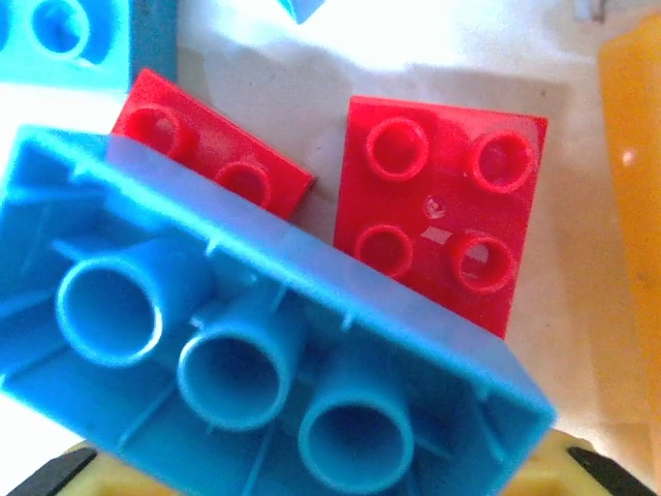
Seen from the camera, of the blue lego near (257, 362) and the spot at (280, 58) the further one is the spot at (280, 58).
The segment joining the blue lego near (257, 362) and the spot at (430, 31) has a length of 2.7 in.
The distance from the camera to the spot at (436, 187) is 2.6 in.
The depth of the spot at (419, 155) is 2.5 in.
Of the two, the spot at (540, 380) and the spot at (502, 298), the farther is the spot at (540, 380).
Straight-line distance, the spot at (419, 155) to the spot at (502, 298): 1.1 in.
